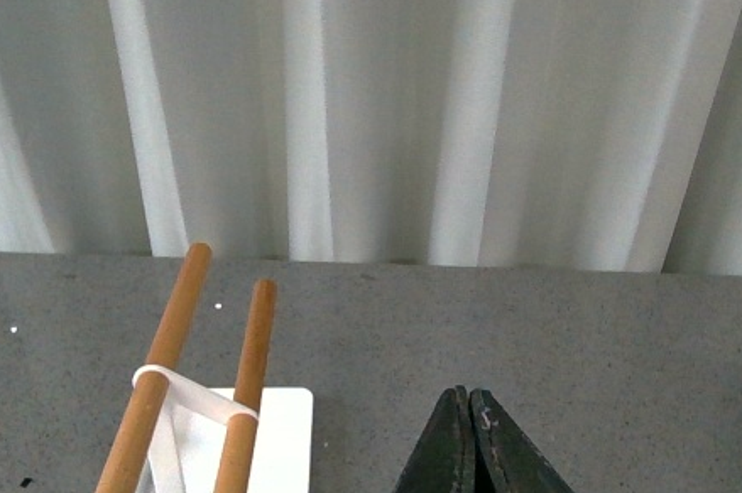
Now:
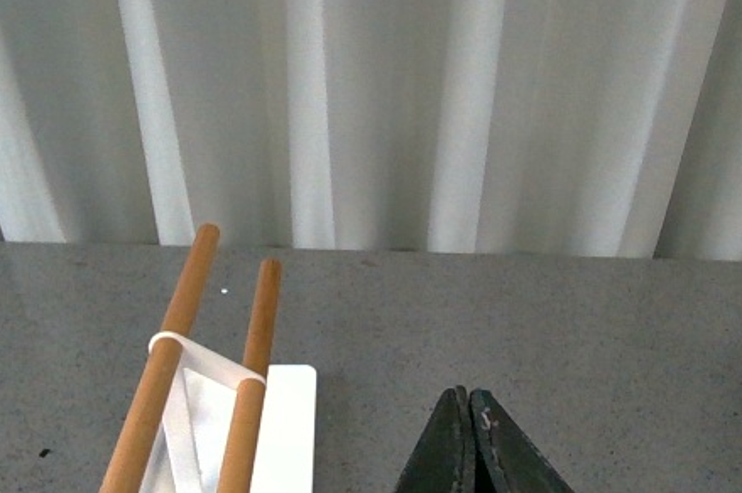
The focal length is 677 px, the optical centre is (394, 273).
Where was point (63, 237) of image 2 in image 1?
[52, 247]
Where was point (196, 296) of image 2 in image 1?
[186, 320]
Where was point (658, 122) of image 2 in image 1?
[669, 134]
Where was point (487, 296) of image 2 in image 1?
[491, 313]
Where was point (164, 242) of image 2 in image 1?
[157, 253]
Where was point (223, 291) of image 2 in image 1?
[217, 306]
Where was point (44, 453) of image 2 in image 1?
[26, 482]
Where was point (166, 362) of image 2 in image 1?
[151, 399]
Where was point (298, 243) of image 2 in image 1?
[295, 256]
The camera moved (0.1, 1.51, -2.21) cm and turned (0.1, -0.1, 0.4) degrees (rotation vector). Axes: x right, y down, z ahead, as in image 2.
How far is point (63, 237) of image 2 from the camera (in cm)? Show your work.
Same point in image 1: (52, 247)
Lens distortion: small
With the camera's turn undone = (52, 247) rotated by (-0.1, 0.1, -0.4) degrees = (53, 251)
Parallax in y = 251 - 237 = 14 px
Pixels from centre = 251 - 273 = -22 px
Depth = (focal length * move down - pixels from centre * move ahead) / parallax = (677 * 1.51 - (-22) * (-2.21)) / 14 = (1022.27 - 48.62) / 14 = 973.65 / 14 = 69.5 cm
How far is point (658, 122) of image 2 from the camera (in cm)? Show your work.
Same point in image 1: (669, 134)
Lens distortion: small
With the camera's turn undone = (669, 134) rotated by (-0.1, 0.1, -0.4) degrees = (669, 133)
Parallax in x = 669 - 658 = 11 px
Pixels from centre = 669 - 394 = 275 px
Depth = (focal length * move right - pixels from centre * move ahead) / parallax = (677 * 0.1 - 275 * (-2.21)) / 11 = (67.7 - (-607.75)) / 11 = 675.45 / 11 = 61.4 cm
